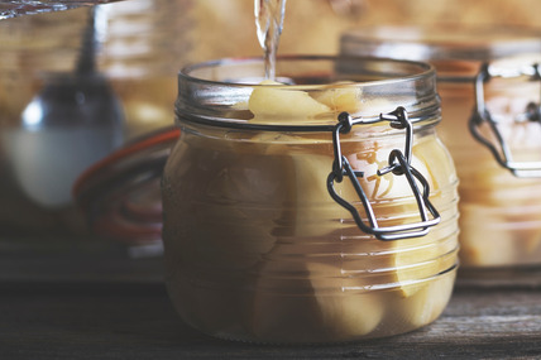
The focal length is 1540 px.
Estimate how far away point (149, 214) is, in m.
0.69
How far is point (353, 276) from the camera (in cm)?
57.1
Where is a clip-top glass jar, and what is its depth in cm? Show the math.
Pixel: (309, 201)
Edge pixels: (164, 204), (455, 198)
Apparent size = √((455 − 164)² + (204 − 198)²) = 291 px
Actual size ≈ 10.9 cm
Depth = focal length × actual size / apparent size = 1540 × 10.9 / 291 = 57.7 cm
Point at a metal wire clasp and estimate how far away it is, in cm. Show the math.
Pixel: (393, 167)
Edge pixels: (346, 113), (411, 236)
Apparent size = √((411 − 346)² + (236 − 113)²) = 139 px
Actual size ≈ 5.2 cm
Depth = focal length × actual size / apparent size = 1540 × 5.2 / 139 = 57.6 cm
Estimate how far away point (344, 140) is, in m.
0.58
